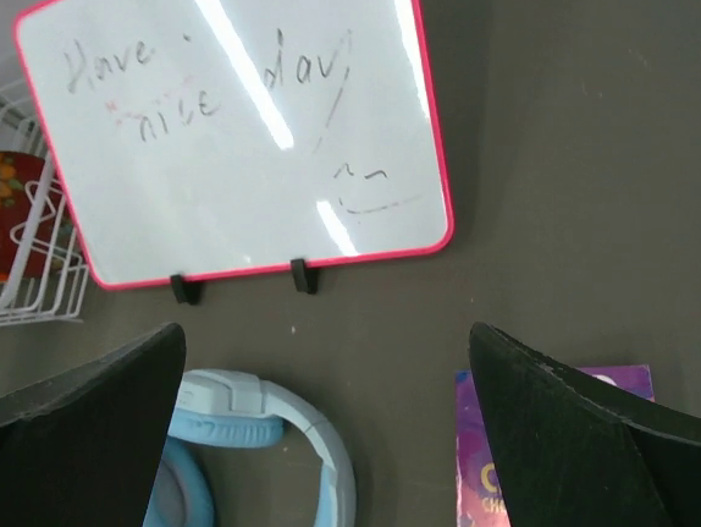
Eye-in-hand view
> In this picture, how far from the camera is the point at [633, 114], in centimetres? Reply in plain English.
Close to 39.9 cm.
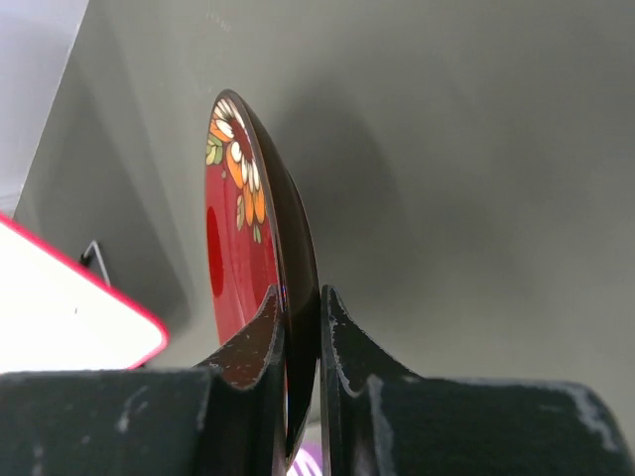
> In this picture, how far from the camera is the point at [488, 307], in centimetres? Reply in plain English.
Close to 16.7 cm.
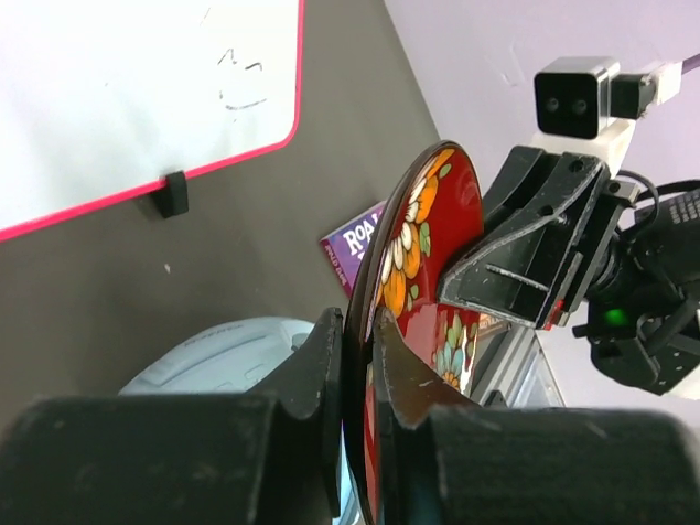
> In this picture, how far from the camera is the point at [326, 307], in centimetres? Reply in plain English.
Close to 42.5 cm.
